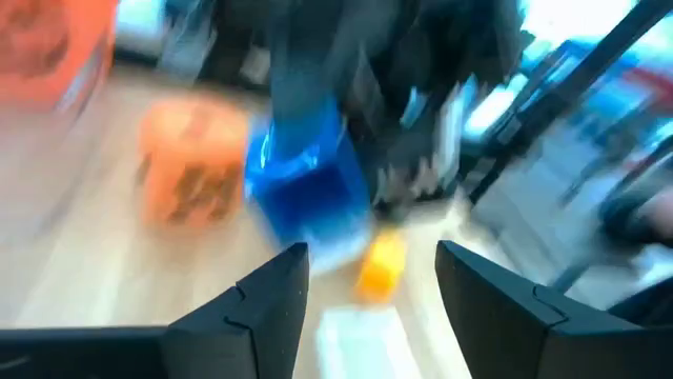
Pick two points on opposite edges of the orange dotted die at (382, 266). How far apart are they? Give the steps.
Real size ≈ 3.3 cm
Endpoints: (364, 260), (401, 272)
Size in the image = √((401 − 364)² + (272 − 260)²) = 39 px
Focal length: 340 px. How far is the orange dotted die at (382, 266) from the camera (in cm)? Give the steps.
Distance = focal length × real size ÷ size in the image = 340 × 3.3 ÷ 39 = 28.8 cm
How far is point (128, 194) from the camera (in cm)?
27.9
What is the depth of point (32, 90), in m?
0.315
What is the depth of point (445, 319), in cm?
32.1
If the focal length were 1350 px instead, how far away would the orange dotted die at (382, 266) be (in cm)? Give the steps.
Distance = focal length × real size ÷ size in the image = 1350 × 3.3 ÷ 39 = 114.2 cm
